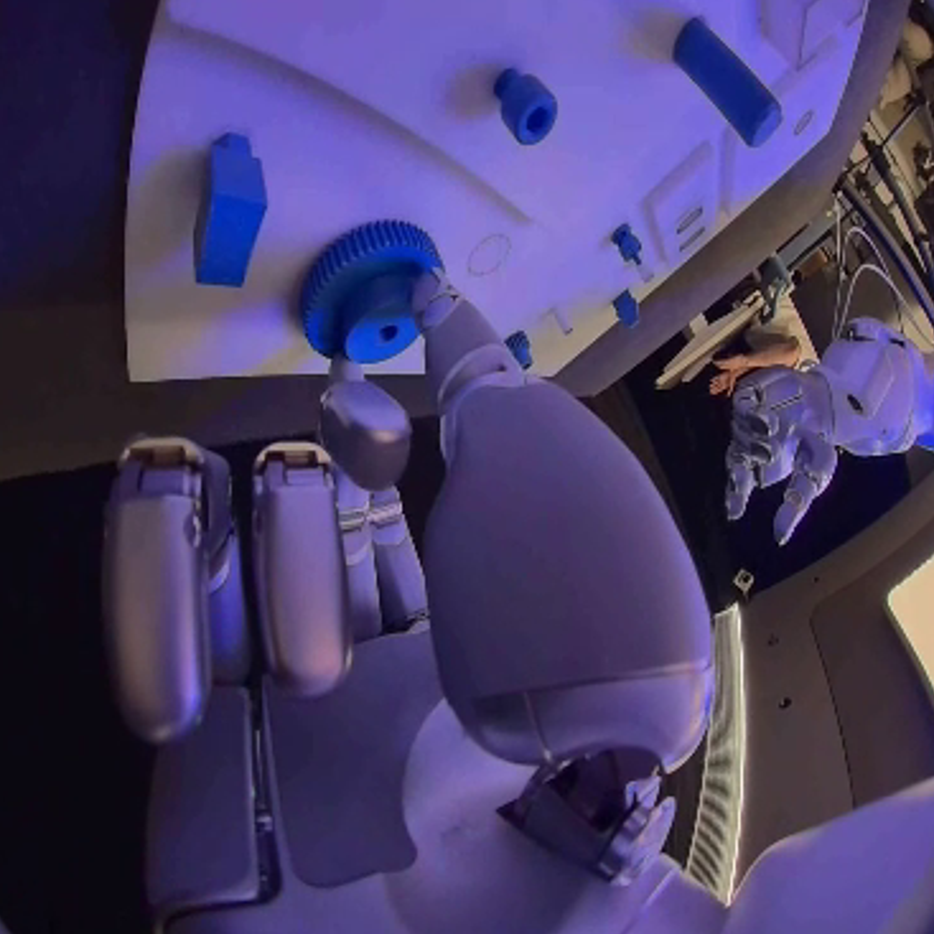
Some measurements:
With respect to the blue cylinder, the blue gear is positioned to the left in the frame.
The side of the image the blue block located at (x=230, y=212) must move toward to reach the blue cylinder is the right.
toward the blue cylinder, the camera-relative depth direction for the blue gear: closer
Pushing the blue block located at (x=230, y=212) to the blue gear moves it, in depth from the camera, farther
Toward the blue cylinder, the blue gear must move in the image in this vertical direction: up.
